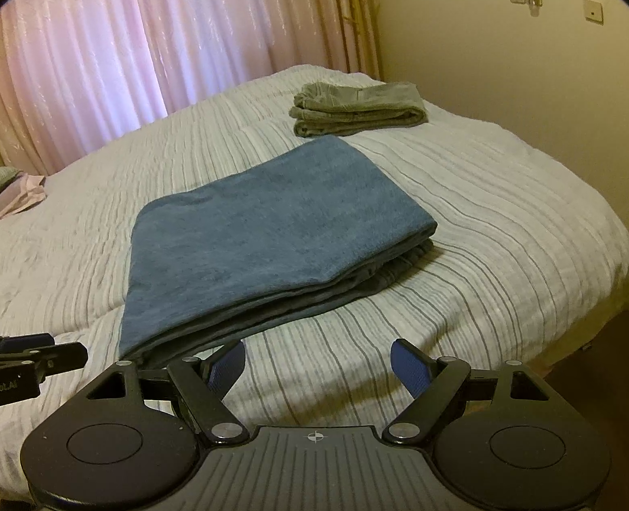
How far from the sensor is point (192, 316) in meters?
0.222

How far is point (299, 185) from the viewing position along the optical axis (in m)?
0.327

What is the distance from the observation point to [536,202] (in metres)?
0.291

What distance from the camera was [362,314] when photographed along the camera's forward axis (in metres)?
0.232

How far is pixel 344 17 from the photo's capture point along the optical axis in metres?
1.534

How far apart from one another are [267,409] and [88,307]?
28.6 centimetres

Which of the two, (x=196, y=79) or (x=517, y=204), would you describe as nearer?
(x=517, y=204)

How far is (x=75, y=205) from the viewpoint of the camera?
63.4 cm

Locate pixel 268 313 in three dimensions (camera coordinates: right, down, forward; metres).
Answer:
(-0.036, 0.045, 0.231)

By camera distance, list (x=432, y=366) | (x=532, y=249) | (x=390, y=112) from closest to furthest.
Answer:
1. (x=432, y=366)
2. (x=532, y=249)
3. (x=390, y=112)

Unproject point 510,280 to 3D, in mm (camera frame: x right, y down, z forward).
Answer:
(169, 19, 222)

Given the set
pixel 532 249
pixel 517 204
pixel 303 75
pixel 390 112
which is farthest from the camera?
pixel 303 75

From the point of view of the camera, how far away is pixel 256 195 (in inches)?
13.22

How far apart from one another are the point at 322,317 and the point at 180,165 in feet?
1.791

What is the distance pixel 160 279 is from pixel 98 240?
0.966 ft

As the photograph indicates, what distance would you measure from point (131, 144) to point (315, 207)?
3.318 ft

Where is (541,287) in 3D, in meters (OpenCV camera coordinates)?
(0.204, 0.025, 0.214)

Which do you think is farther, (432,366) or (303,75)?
(303,75)

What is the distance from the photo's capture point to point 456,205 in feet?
1.043

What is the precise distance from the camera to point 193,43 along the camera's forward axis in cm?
137.2

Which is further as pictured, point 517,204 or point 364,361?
point 517,204

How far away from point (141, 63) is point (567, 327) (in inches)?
82.50

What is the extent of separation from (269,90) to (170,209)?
80.9 cm
